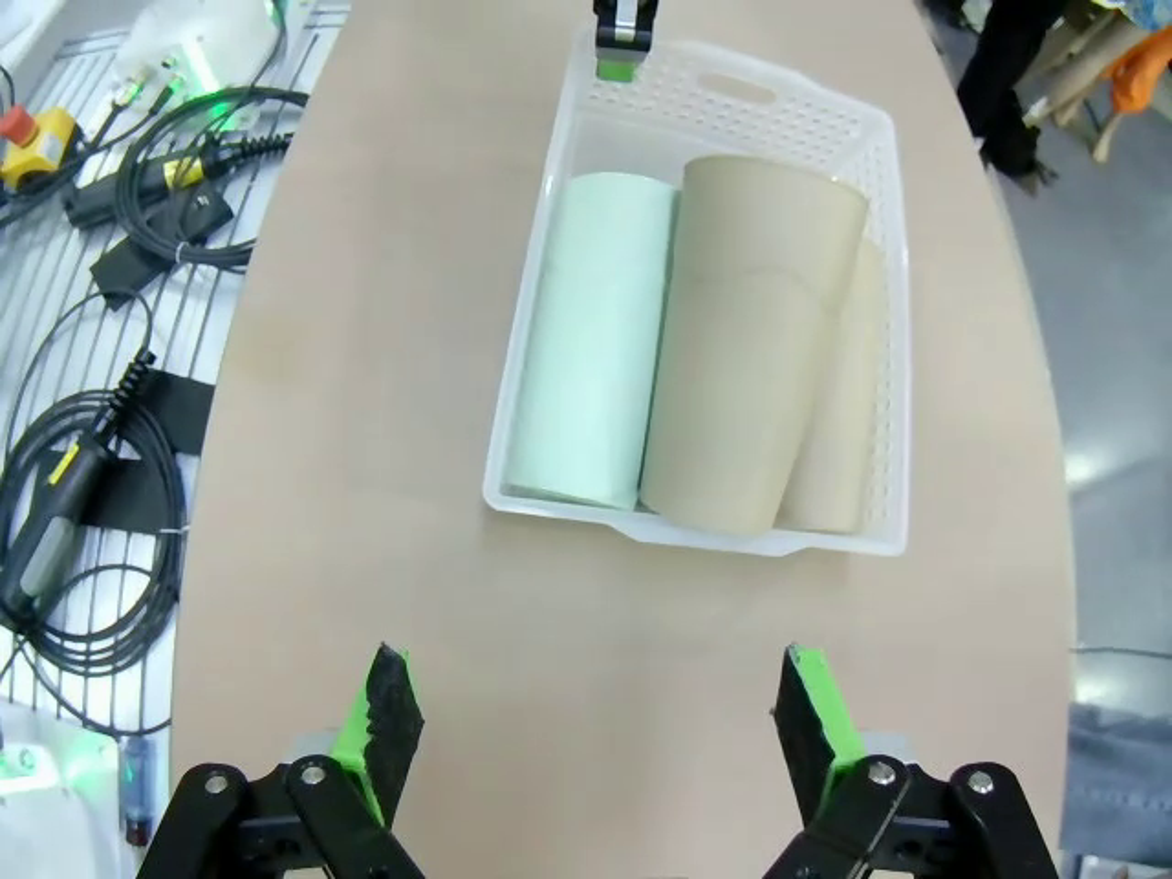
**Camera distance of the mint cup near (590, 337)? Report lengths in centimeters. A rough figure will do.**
30 centimeters

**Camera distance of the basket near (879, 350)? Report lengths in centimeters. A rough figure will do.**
34 centimeters

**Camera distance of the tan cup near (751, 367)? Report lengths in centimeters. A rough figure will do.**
27 centimeters

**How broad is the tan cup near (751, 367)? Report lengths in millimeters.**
74 millimeters

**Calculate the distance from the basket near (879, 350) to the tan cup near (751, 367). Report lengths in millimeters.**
125 millimeters

